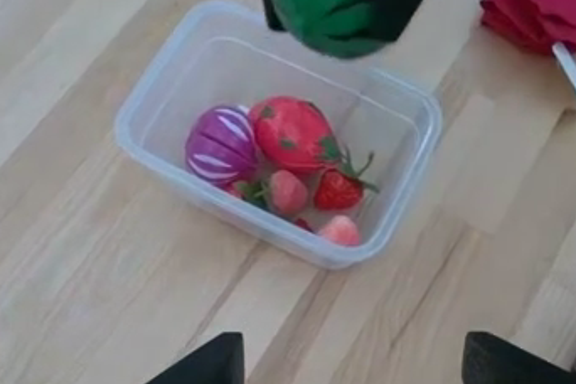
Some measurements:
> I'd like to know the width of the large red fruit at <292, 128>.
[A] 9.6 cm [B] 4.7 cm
B
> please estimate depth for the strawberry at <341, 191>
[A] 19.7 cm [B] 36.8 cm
B
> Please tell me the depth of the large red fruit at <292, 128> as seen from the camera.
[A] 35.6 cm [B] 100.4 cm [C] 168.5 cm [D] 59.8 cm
A
